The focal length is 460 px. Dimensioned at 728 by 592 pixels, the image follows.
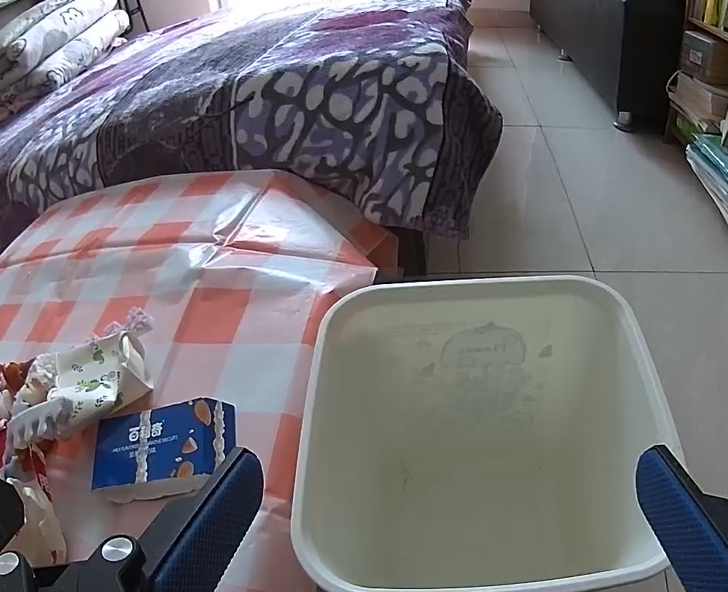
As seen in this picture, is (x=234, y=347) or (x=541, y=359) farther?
(x=541, y=359)

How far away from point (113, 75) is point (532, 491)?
131.1 centimetres

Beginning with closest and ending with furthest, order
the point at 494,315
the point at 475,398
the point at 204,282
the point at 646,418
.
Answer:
the point at 646,418, the point at 494,315, the point at 204,282, the point at 475,398

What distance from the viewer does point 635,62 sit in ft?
2.876

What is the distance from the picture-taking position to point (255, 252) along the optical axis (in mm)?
431

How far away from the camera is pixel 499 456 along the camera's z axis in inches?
18.36

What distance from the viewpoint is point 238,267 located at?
391 mm

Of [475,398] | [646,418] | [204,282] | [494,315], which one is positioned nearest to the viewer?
[646,418]

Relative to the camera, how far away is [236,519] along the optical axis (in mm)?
94

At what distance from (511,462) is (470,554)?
11.3cm

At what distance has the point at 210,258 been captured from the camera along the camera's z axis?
41.0 cm

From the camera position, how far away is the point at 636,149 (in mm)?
970

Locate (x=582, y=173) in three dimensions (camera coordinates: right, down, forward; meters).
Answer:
(0.470, -0.278, 0.909)

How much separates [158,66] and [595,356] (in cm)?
87.9

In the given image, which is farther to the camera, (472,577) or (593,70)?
(593,70)

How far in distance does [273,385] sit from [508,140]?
975 millimetres

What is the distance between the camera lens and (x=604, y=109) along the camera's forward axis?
1163 millimetres

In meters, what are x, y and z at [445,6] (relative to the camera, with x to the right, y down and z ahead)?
(0.138, -0.598, 0.803)

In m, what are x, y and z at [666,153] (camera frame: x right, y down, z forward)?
(0.743, -0.381, 0.945)

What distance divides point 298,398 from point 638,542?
0.799 feet

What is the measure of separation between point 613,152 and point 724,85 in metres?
0.339

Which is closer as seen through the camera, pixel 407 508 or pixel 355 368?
pixel 355 368

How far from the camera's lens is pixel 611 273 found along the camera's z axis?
67.9 centimetres
